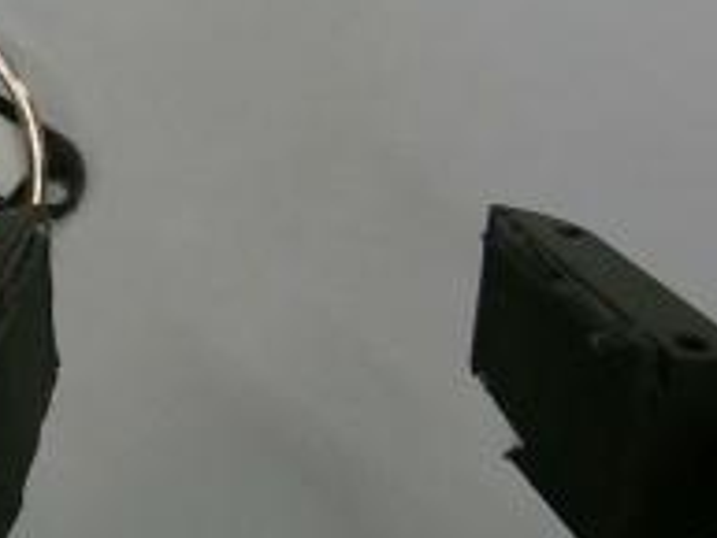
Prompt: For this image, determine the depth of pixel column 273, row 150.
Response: 18 cm.

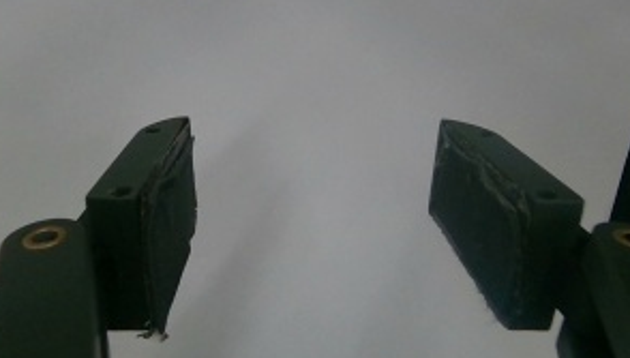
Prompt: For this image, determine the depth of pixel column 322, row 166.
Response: 19 cm.

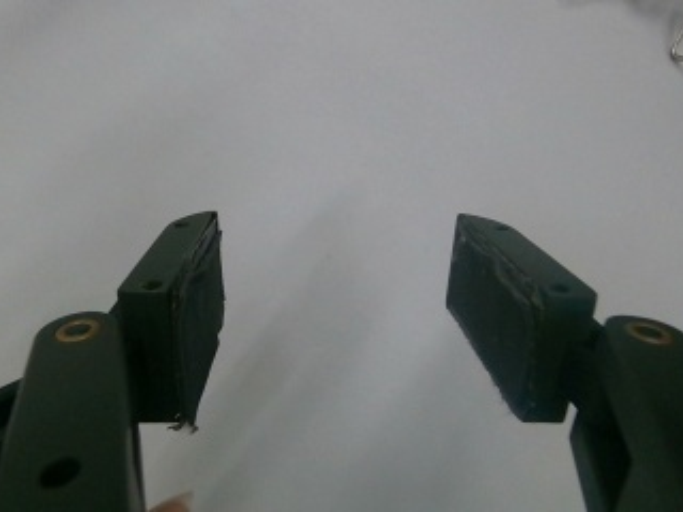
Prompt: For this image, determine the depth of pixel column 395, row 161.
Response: 18 cm.

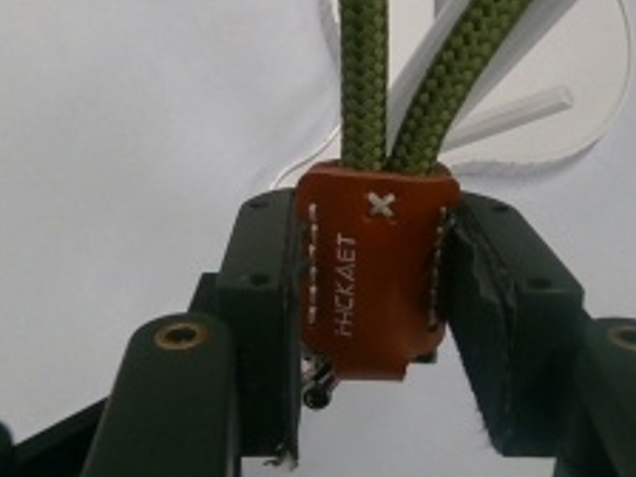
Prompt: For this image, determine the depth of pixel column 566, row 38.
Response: 31 cm.

